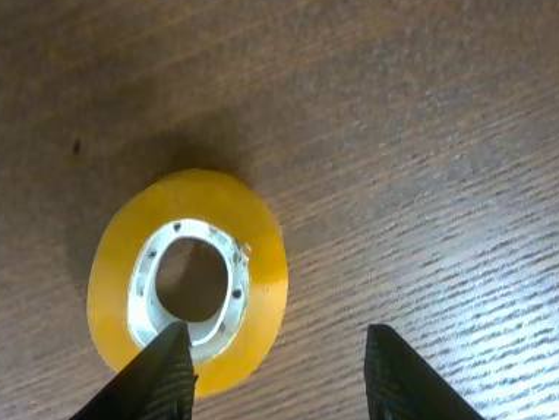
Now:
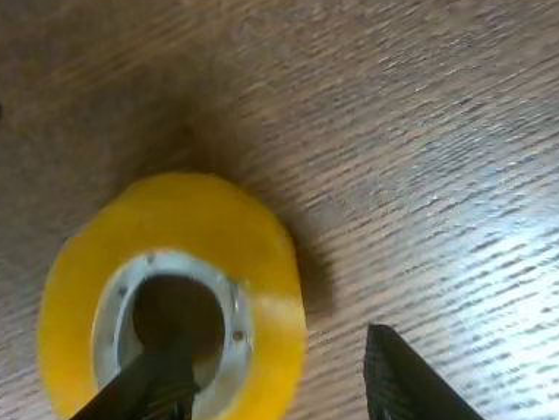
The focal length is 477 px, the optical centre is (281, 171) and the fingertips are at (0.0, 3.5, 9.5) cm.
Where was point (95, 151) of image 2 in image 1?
[145, 180]
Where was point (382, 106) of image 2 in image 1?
[355, 156]
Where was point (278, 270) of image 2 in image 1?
[273, 245]
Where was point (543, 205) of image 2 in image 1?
[473, 234]
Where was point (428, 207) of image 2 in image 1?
[387, 231]
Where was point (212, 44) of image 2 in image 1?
[236, 108]
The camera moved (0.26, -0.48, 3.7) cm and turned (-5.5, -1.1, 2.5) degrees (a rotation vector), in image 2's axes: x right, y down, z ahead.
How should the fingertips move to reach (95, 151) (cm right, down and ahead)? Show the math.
Same point in image 1: (145, 180)
Lens distortion: small
Corrected for the turn = (145, 180) rotated by (5.5, 1.1, -2.5) degrees = (154, 140)
Shift in x = 154 - 95 = 59 px
Pixels from centre = 154 - 281 = -127 px
Depth = (focal length * move right - pixels from centre * move ahead) / shift = (477 * 0.26 - (-127) * 3.7) / 59 = (124.02 - (-469.9)) / 59 = 593.92 / 59 = 10.1 cm
Right of the camera = (x - centre x) * depth / focal length = (95 - 281) * 10.1 / 477 = -3.9 cm
Down from the camera = (y - centre y) * depth / focal length = (151 - 171) * 10.1 / 477 = -0.4 cm
From the fingertips = (right, down, depth) - fingertips = (-3.9, -0.4, 10.1) - (0.0, 3.5, 9.5) = (-3.9, -3.9, 0.6) cm
Between the fingers? no
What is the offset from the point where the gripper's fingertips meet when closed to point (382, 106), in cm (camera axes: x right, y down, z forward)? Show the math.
Same point in image 1: (355, 156)
Lens distortion: small
Corrected for the turn = (355, 156) rotated by (5.5, 1.1, -2.5) degrees = (363, 106)
Shift in x = 363 - 382 = -19 px
Pixels from centre = 363 - 281 = 82 px
Depth = (focal length * move right - pixels from centre * move ahead) / shift = (477 * 0.26 - 82 * 3.7) / (-19) = (124.02 - 303.4) / (-19) = -179.38 / (-19) = 9.4 cm
Right of the camera = (x - centre x) * depth / focal length = (382 - 281) * 9.4 / 477 = 2.0 cm
Down from the camera = (y - centre y) * depth / focal length = (106 - 171) * 9.4 / 477 = -1.3 cm
From the fingertips = (right, down, depth) - fingertips = (2.0, -1.3, 9.4) - (0.0, 3.5, 9.5) = (2.0, -4.8, -0.1) cm
Between the fingers? no
